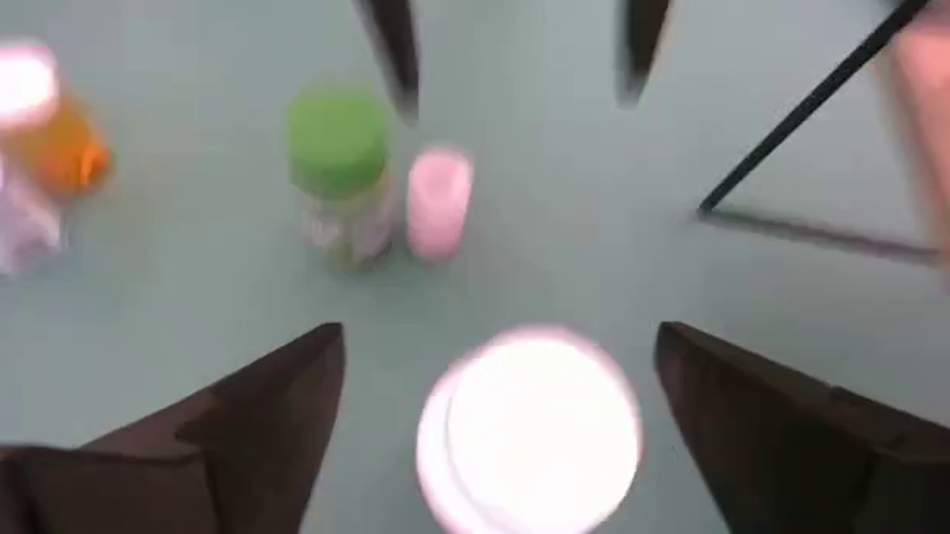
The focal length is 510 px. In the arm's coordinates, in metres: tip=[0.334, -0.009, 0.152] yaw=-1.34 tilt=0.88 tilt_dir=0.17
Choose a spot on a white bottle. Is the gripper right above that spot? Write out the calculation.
White bottle: at (3, 223)
Going straight down, the gripper lands at: (479, 384)
Offset right in the image ≈ -0.223 m
Offset up in the image ≈ 0.099 m
Image right, in the arm's axes = (cos(yaw), sin(yaw)) = (cos(-1.34), sin(-1.34)) = (0.229, -0.973)
Image up, in the arm's axes = (-sin(yaw), cos(yaw)) = (0.973, 0.229)
Move = offset right · image right + offset up · image up = -0.223 · (0.229, -0.973) + 0.099 · (0.973, 0.229) = (0.045, 0.240) m
Goal = tip + move = (0.334, -0.009) + (0.045, 0.240) = (0.379, 0.231) m
Length of the move = √(0.045² + 0.240²) = 0.244 m
Lined up (within 0.02 m)? 0.244 ≥ 0.02, so no
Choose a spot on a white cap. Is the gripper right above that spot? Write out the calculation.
White cap: at (530, 437)
Going straight down, the gripper lands at: (479, 384)
Offset right in the image ≈ 0.013 m
Offset up in the image ≈ -0.013 m
Image right, in the arm's axes = (cos(yaw), sin(yaw)) = (cos(-1.34), sin(-1.34)) = (0.229, -0.973)
Image up, in the arm's axes = (-sin(yaw), cos(yaw)) = (0.973, 0.229)
Move = offset right · image right + offset up · image up = 0.013 · (0.229, -0.973) + (-0.013) · (0.973, 0.229) = (-0.010, -0.016) m
Goal = tip + move = (0.334, -0.009) + (-0.010, -0.016) = (0.324, -0.025) m
Length of the move = √((-0.010)² + (-0.016)²) = 0.019 m
Lined up (within 0.02 m)? 0.019 < 0.02, so yes
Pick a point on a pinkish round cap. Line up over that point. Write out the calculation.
Pinkish round cap: at (439, 184)
Going straight down, the gripper lands at: (479, 384)
Offset right in the image ≈ -0.008 m
Offset up in the image ≈ 0.118 m
Image right, in the arm's axes = (cos(yaw), sin(yaw)) = (cos(-1.34), sin(-1.34)) = (0.229, -0.973)
Image up, in the arm's axes = (-sin(yaw), cos(yaw)) = (0.973, 0.229)
Move = offset right · image right + offset up · image up = -0.008 · (0.229, -0.973) + 0.118 · (0.973, 0.229) = (0.113, 0.035) m
Goal = tip + move = (0.334, -0.009) + (0.113, 0.035) = (0.447, 0.026) m
Length of the move = √(0.113² + 0.035²) = 0.118 m
Lined up to begin with (within 0.02 m)? 0.118 ≥ 0.02, so no
